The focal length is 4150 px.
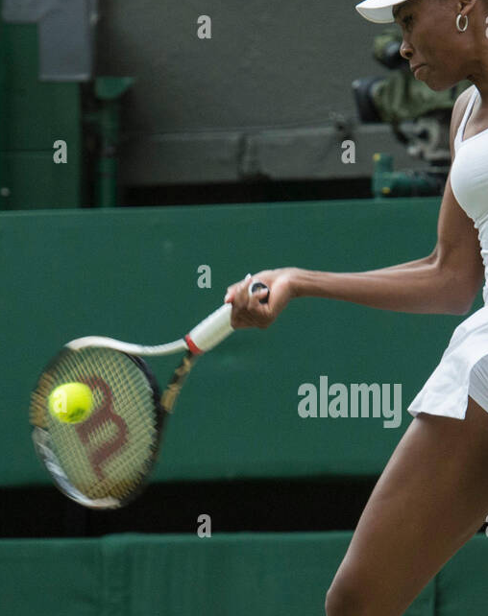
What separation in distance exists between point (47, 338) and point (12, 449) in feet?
1.30

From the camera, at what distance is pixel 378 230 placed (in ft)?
43.7

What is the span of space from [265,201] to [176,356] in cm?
381

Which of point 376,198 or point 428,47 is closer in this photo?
point 428,47

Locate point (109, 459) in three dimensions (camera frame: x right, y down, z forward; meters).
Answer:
(-0.29, 0.32, 8.89)

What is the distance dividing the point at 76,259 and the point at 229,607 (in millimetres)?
1329

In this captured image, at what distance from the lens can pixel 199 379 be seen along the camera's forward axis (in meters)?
13.7

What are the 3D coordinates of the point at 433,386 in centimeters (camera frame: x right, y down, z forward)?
(36, 15, 791)

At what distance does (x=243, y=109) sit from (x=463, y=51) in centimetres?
915

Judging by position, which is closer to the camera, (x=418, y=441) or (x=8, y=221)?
(x=418, y=441)

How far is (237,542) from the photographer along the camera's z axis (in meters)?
13.5

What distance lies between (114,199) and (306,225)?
12.3 feet

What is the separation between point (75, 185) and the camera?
16078 mm

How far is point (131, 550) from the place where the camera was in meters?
13.7

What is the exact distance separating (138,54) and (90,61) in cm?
65

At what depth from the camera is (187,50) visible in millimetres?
17213

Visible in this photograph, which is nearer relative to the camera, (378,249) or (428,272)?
(428,272)

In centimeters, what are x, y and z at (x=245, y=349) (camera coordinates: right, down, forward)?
(0, 14, 1372)

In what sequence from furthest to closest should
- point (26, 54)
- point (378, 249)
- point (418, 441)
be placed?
point (26, 54) → point (378, 249) → point (418, 441)

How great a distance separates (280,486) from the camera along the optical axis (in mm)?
14208

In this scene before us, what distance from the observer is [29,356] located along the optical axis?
45.9 ft

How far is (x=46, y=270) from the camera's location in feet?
45.8

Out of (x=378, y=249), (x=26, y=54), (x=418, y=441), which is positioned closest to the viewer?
(x=418, y=441)
